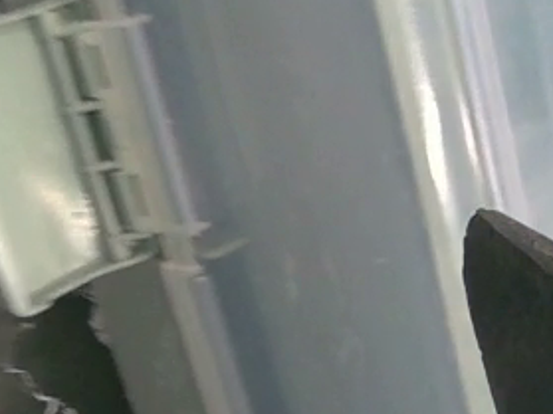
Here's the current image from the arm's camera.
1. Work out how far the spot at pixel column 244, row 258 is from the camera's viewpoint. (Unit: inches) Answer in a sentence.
From where the picture was taken, the spot at pixel column 244, row 258 is about 10.7 in away.
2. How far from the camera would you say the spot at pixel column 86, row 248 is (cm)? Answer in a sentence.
In this image, the depth of the spot at pixel column 86, row 248 is roughly 27.5 cm.
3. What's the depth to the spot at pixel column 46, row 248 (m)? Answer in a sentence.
The spot at pixel column 46, row 248 has a depth from the camera of 0.267 m.
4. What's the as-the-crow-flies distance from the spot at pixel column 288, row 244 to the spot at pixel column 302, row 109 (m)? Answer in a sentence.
The straight-line distance between the spot at pixel column 288, row 244 and the spot at pixel column 302, row 109 is 0.045 m.
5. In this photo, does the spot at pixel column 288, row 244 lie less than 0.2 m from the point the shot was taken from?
no
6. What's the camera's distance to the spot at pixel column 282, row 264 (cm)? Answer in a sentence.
Looking through the camera, the spot at pixel column 282, row 264 is about 26.3 cm away.
